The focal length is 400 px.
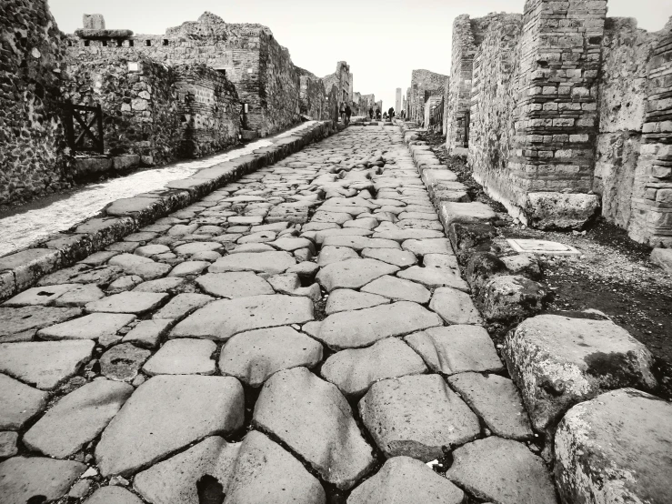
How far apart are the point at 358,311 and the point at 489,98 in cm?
381

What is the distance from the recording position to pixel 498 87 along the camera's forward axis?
4.23m

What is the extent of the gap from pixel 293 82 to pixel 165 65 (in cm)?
741

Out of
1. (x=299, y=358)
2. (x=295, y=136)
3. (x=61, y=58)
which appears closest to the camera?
(x=299, y=358)

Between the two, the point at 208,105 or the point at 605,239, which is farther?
the point at 208,105

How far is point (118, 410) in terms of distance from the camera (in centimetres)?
126

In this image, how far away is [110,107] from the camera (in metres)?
5.64

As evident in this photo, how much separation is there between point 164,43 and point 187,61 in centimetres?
206

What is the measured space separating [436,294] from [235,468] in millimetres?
1340

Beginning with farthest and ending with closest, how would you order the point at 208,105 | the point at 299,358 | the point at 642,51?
1. the point at 208,105
2. the point at 642,51
3. the point at 299,358

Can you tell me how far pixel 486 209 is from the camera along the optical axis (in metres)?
3.41

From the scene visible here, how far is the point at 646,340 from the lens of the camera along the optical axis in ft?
4.86

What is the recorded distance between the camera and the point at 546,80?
10.4ft

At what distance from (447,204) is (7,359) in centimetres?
310

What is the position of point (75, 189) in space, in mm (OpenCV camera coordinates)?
(-2670, -637, 4102)

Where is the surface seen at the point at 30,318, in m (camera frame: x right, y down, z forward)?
(-1.38, 0.30, 1.81)

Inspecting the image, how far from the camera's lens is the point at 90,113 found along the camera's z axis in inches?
231

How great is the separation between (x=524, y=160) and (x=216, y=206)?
2.88 meters

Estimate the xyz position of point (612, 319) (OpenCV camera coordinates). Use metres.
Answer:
(1.12, 0.28, 1.63)

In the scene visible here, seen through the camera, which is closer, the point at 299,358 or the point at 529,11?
the point at 299,358

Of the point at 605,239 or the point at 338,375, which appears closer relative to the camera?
the point at 338,375

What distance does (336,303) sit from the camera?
197 centimetres

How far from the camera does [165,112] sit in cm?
616
